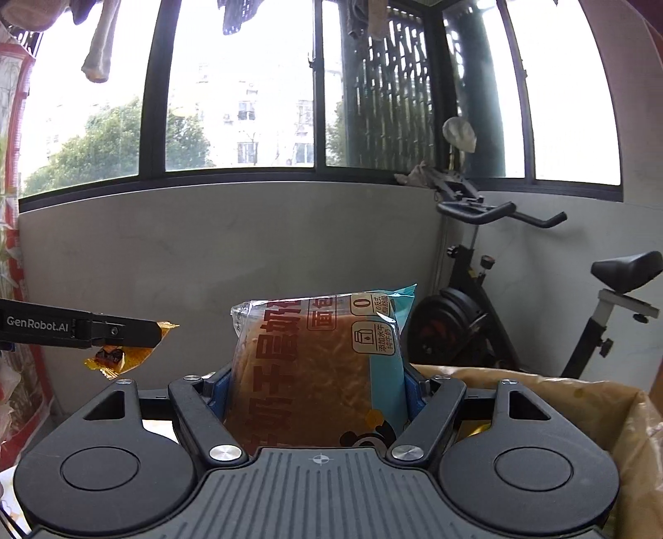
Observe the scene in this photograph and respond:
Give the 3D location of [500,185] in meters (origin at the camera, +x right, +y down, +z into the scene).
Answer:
(0.872, -0.498, 1.236)

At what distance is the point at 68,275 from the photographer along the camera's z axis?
91.4cm

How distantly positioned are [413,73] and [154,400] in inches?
79.89

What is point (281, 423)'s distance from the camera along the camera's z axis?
0.099 m

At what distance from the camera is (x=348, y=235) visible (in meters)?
1.299

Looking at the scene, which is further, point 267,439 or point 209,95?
point 209,95

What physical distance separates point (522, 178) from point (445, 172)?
0.414m

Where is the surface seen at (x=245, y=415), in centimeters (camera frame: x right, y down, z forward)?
(-2.6, 4.5, 10.2)

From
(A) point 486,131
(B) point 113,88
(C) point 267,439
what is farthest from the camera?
(A) point 486,131

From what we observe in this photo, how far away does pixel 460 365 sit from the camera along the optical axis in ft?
3.551

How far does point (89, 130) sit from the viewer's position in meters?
0.939

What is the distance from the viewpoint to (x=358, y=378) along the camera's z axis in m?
0.105

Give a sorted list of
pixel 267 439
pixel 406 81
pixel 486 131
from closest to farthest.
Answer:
pixel 267 439 < pixel 486 131 < pixel 406 81

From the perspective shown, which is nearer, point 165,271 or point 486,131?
point 165,271

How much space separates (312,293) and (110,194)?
950 mm

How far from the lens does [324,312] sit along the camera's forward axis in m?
0.119

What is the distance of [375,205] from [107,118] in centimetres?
127.4

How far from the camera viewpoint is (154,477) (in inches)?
1.78

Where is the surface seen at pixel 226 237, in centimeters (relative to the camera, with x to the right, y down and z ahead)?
(-34.3, -19.6, 112.2)

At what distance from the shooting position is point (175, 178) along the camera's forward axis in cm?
111.1

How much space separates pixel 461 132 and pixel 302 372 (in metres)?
1.608

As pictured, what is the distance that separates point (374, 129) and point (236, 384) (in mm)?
1651

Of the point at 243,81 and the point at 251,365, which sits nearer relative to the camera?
the point at 251,365
